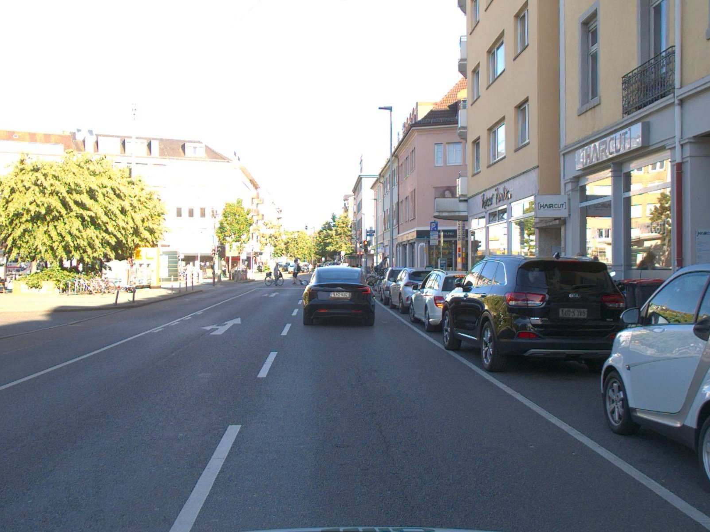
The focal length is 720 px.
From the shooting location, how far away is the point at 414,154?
179 feet

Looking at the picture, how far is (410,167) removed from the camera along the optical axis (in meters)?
57.3

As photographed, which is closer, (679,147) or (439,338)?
(679,147)

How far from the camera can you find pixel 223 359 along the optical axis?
38.3 ft

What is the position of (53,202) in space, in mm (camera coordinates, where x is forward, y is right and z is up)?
(33205, -14097, 2835)

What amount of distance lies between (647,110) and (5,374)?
13144 mm

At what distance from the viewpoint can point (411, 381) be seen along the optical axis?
961 centimetres

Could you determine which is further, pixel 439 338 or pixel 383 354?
pixel 439 338

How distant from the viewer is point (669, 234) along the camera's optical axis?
49.6 feet

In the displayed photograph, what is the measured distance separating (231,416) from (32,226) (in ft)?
99.0

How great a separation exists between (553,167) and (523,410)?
54.8 ft

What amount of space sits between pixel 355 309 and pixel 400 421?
10431 millimetres

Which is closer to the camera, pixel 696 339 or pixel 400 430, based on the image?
pixel 696 339

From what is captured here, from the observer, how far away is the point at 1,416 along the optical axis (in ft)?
23.9

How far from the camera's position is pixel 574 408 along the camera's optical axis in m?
7.79

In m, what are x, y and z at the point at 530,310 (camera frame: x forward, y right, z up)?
(9.83, 2.40, -0.58)

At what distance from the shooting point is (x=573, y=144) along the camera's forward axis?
65.2 ft

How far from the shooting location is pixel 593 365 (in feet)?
36.0

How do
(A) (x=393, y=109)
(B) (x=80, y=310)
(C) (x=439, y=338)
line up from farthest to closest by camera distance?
(A) (x=393, y=109) > (B) (x=80, y=310) > (C) (x=439, y=338)

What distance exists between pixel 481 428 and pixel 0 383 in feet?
21.2

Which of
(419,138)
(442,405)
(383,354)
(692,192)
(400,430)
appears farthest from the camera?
(419,138)

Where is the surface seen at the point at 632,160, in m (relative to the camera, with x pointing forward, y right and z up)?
(16.74, 6.43, 2.33)

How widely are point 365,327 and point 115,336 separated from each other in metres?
6.03
